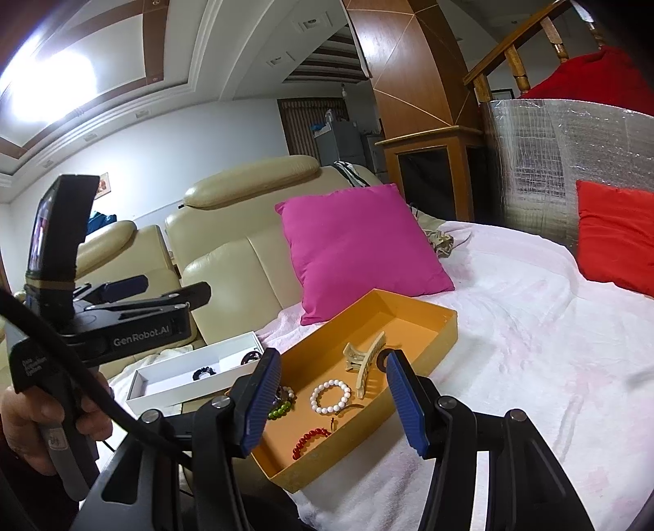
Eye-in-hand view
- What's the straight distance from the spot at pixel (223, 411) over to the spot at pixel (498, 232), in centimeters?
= 85.0
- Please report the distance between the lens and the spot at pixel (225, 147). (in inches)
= 138.2
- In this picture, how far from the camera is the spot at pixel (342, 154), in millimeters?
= 3960
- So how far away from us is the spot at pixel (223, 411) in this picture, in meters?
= 0.075
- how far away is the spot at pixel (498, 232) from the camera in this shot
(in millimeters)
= 663
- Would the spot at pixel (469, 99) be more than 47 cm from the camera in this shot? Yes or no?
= yes
